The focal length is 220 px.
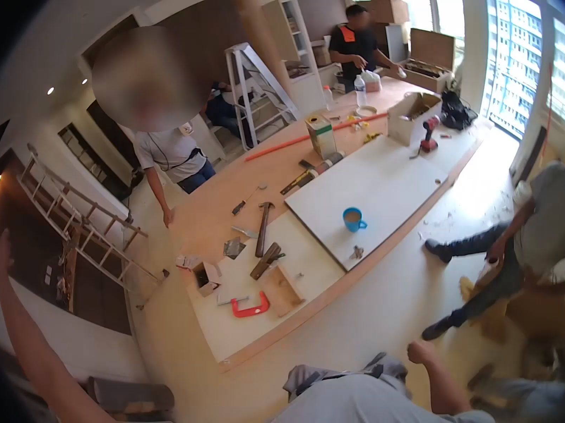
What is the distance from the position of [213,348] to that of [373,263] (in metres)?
0.820

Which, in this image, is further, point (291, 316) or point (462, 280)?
point (462, 280)

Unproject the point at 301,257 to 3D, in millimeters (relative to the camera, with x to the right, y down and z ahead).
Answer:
(81, 203, 947)

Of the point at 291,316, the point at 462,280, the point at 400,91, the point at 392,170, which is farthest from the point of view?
the point at 400,91

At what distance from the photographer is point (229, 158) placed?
10.764ft

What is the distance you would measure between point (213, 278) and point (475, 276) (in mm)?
1960

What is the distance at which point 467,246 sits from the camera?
105.1 cm

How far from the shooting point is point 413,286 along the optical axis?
1.431 meters

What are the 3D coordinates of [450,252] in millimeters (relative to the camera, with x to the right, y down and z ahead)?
(1249, 300, 1253)

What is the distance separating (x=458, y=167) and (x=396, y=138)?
43.3 cm

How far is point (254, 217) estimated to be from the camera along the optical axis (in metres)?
1.166

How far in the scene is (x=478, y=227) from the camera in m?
1.411

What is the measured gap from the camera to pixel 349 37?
1427 mm

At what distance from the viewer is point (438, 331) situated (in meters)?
1.047

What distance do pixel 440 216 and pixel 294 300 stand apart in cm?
155.7

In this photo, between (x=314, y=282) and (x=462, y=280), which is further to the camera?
(x=462, y=280)

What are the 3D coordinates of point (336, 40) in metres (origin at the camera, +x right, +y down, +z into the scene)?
(0.475, -1.646, 1.559)

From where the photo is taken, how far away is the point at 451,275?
4.180 feet

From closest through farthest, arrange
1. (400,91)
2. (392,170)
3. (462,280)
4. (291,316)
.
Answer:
1. (291,316)
2. (392,170)
3. (462,280)
4. (400,91)

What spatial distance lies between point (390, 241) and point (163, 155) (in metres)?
1.521

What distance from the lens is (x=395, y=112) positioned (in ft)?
3.469

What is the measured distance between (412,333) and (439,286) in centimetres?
43.3
